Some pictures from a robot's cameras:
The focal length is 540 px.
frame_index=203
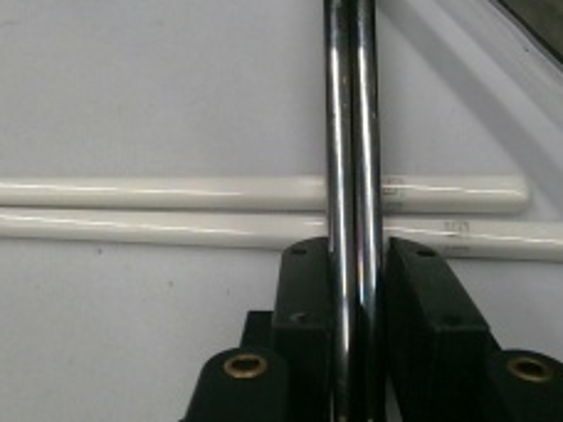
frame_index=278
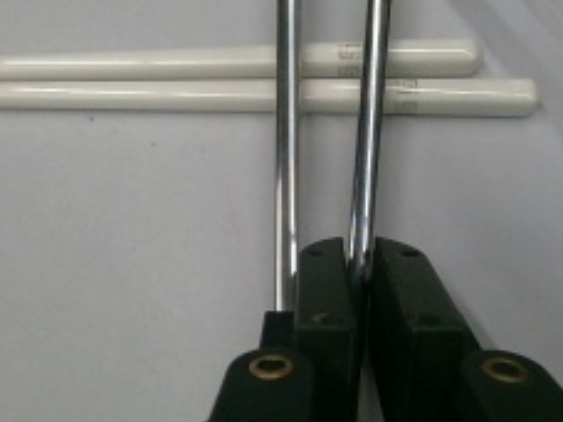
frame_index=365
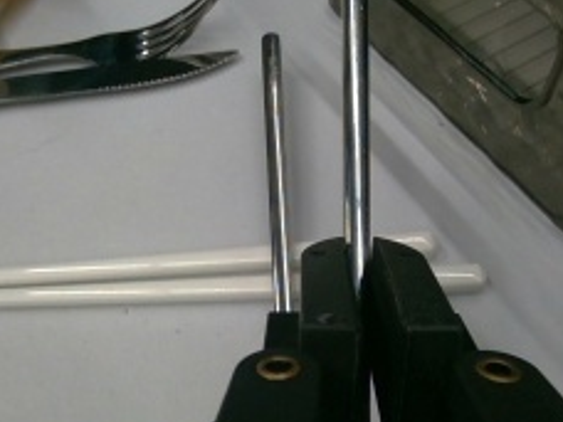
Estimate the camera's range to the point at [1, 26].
251 mm
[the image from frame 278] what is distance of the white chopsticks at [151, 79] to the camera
145 mm
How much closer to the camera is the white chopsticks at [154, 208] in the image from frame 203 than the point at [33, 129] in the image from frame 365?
87 mm
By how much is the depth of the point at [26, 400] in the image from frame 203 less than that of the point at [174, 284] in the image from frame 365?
64 mm
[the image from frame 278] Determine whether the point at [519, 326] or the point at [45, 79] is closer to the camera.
the point at [519, 326]
